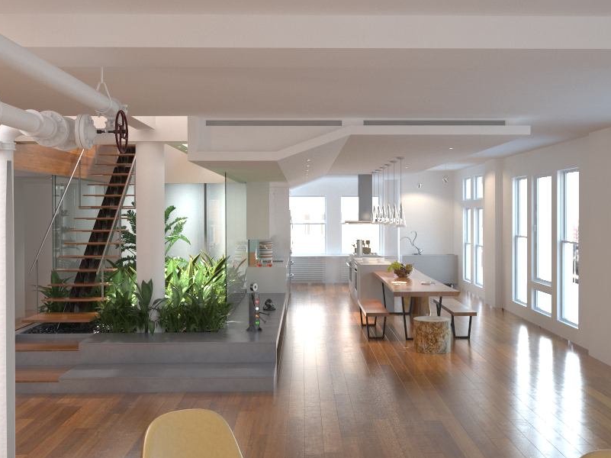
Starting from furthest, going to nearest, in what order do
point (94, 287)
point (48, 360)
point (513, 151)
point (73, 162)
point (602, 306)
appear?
point (513, 151) > point (73, 162) > point (94, 287) > point (602, 306) > point (48, 360)

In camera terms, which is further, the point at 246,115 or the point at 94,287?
the point at 94,287

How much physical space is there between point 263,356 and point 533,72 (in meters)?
4.14

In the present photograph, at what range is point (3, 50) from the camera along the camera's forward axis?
268 centimetres

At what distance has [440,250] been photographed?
53.0ft

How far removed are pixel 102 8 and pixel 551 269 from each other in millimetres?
8000

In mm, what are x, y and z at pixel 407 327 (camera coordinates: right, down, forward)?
(1546, 1492, 10215)

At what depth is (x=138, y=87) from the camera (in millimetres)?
5141

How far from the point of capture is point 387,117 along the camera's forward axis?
6815 millimetres

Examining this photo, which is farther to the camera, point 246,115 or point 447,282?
point 447,282

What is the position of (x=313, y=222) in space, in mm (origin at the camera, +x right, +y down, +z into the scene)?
(211, -162, 16795)

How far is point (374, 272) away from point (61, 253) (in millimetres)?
5123

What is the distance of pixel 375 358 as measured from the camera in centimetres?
812

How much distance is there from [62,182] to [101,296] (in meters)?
2.27

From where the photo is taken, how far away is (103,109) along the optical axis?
4.08 metres

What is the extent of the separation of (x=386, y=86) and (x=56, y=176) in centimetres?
595

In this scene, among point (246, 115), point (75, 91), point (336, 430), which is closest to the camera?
point (75, 91)

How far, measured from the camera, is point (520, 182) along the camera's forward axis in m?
11.5

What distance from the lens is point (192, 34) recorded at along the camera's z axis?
11.6 ft

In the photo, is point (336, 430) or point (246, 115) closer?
point (336, 430)

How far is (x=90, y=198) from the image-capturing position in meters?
10.9

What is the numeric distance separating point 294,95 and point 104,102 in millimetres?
1871

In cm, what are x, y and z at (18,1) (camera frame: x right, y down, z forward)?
(-141, -112, 334)
